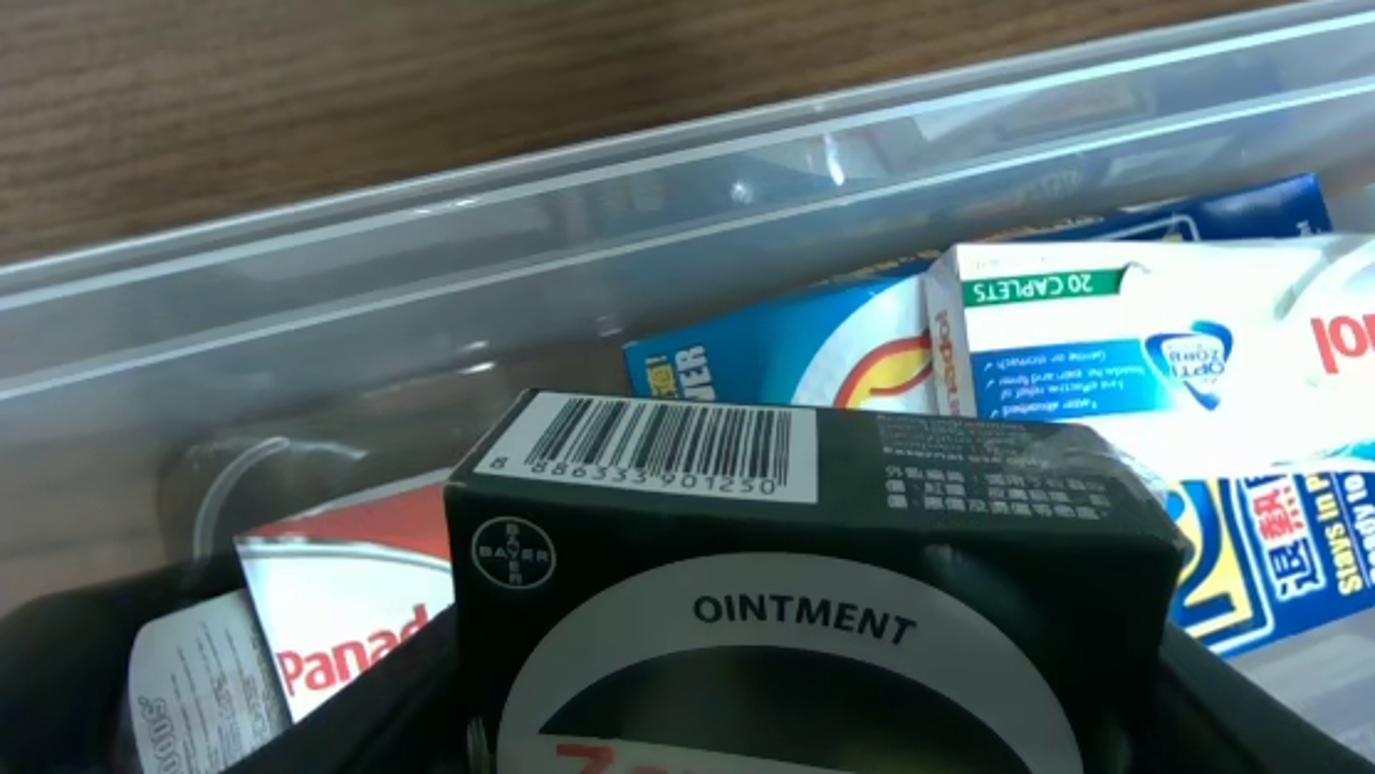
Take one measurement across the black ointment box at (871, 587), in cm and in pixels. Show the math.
Real size ≈ 6.0 cm
Opposite edges: (456, 587), (1170, 587)
Size in pixels = 1170 − 456 = 714 px
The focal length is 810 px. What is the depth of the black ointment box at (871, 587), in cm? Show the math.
Distance from the camera = focal length × real size / size in pixels = 810 × 6.0 / 714 = 6.8 cm
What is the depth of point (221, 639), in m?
0.143
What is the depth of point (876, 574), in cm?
6.6
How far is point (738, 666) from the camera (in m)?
0.069
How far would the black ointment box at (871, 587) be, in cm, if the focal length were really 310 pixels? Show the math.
Distance from the camera = focal length × real size / size in pixels = 310 × 6.0 / 714 = 2.6 cm
